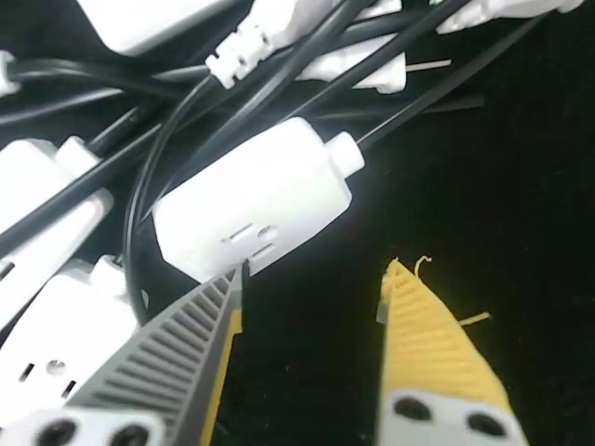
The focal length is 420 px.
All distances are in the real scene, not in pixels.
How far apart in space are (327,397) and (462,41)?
12.1cm

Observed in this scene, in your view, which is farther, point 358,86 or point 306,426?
point 306,426

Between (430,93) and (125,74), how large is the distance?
0.077 meters

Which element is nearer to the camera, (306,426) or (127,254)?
(127,254)

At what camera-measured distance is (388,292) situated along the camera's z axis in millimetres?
113

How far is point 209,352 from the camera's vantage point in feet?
0.304

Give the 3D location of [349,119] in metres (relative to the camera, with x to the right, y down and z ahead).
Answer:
(0.017, -0.026, 0.113)

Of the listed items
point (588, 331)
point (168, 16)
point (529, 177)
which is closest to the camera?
point (168, 16)

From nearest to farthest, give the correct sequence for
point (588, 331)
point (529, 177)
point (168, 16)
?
point (168, 16) → point (529, 177) → point (588, 331)

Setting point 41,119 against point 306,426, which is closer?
point 41,119

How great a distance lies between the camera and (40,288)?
11.1 cm

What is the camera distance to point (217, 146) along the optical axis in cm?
10.3

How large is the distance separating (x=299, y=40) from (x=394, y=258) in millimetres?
73

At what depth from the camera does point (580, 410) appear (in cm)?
16.3

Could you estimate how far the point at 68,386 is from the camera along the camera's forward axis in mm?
119

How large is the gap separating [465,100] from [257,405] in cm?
12.0

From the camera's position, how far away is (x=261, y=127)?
10.5 cm

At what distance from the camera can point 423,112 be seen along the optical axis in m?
0.121

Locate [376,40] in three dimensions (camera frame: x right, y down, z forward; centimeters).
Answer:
(2.1, -4.1, 9.8)

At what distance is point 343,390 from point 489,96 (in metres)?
0.107

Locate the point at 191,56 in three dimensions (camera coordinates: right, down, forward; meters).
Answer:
(-0.024, -0.041, 0.107)

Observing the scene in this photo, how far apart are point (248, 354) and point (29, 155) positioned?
8.8 cm

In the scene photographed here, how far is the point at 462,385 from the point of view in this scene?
0.267 feet
